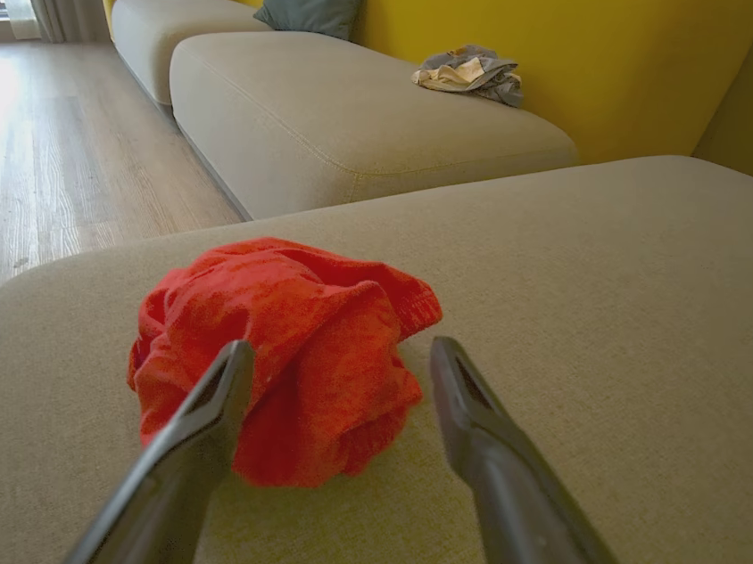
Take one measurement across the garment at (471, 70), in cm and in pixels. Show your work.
True size: about 18.3 cm
Endpoints: (425, 61), (520, 81)
Apparent size = sqrt((520 - 425)^2 + (81 - 61)^2) = 97 px
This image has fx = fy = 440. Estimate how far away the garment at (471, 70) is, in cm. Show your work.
Distance from the camera = focal length * true size / apparent size = 440 * 18.3 / 97 = 83.0 cm
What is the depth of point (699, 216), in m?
0.51
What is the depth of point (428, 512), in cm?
21.6
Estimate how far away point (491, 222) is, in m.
0.45
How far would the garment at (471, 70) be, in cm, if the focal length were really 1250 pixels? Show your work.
Distance from the camera = focal length * true size / apparent size = 1250 * 18.3 / 97 = 235.8 cm
